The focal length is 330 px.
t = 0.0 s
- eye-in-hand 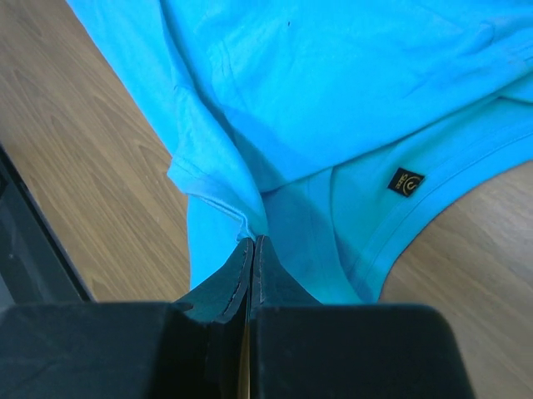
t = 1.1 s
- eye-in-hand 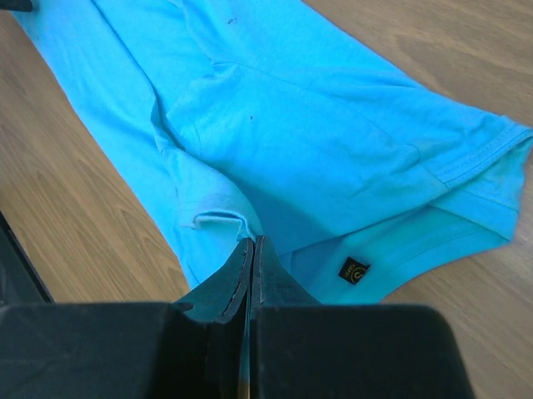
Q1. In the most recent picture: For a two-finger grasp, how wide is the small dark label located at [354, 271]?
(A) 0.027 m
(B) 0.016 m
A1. (B) 0.016 m

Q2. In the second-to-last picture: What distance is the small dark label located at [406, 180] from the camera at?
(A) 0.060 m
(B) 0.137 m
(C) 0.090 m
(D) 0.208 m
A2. (D) 0.208 m

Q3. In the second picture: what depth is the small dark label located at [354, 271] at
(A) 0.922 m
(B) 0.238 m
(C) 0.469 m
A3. (B) 0.238 m

